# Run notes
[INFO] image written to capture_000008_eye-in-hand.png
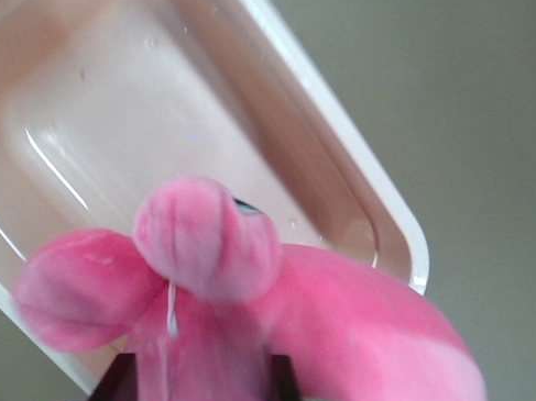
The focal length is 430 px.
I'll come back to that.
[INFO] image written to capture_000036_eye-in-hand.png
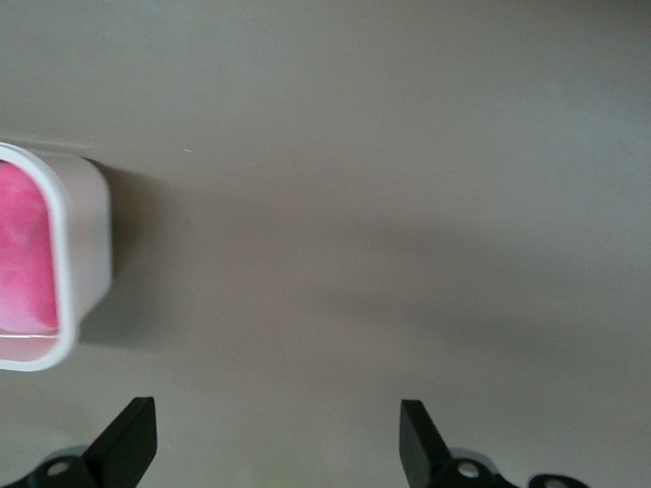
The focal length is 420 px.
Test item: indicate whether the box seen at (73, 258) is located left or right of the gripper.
left
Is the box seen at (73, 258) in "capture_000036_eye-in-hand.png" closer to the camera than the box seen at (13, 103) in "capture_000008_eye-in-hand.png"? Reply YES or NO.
NO
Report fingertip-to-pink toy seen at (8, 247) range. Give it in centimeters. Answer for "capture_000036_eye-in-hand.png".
approximately 42.3 centimetres
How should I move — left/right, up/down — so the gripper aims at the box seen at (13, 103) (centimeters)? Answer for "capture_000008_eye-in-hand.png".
17.9 centimetres to the left / 14.0 centimetres up
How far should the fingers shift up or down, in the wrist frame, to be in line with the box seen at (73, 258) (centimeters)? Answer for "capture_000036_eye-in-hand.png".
3.1 centimetres up
